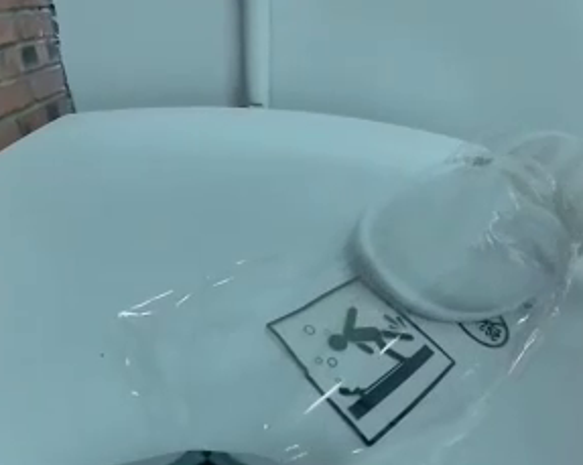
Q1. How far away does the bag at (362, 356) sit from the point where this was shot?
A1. Estimated at 14.6 centimetres.

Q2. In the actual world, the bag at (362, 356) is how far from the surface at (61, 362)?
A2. About 14.8 centimetres, straight-line.

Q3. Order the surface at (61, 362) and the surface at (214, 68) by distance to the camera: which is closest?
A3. Looks like the surface at (61, 362).

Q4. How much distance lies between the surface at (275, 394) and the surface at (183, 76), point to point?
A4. Roughly 62.5 centimetres.

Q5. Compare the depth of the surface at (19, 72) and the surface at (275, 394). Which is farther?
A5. It would be the surface at (19, 72).

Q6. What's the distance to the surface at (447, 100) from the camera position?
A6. Its depth is about 60.3 centimetres.

